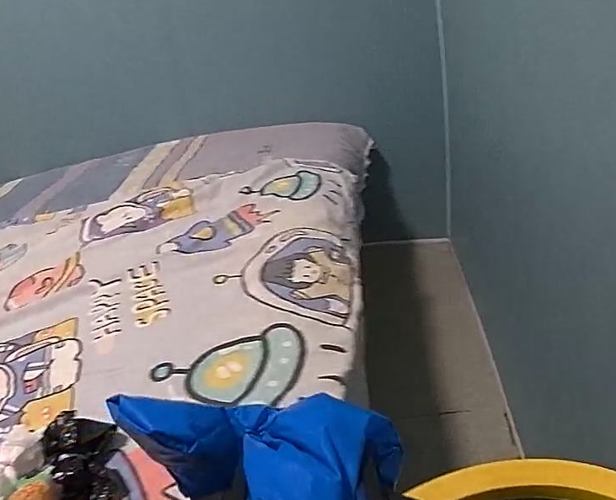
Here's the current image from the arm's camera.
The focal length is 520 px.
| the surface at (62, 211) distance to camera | 121.0 cm. |
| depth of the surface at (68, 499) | 38.5 cm. |
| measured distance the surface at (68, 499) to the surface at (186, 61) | 152.7 cm. |
